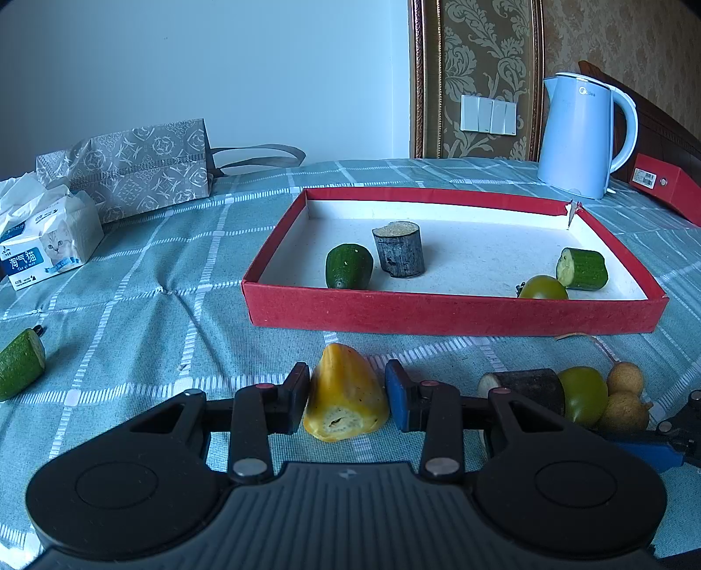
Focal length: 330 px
Measured horizontally, which is nearer the left border of the photo: the blue kettle or the dark cylinder seen at (399, 254)? the dark cylinder
If the arm on the image's left takes whichever of the two is further left, which does it take, the dark cylinder seen at (399, 254) or the green tomato seen at (543, 287)? the dark cylinder
Suppose the wrist-camera picture is spun 180 degrees. Of the green tomato seen at (543, 287) or the blue kettle, which ends up closer to the image's top? the green tomato
Counting pixel rows from the top of the image, which of the blue kettle or the green tomato seen at (543, 287) has the higher row index? the green tomato
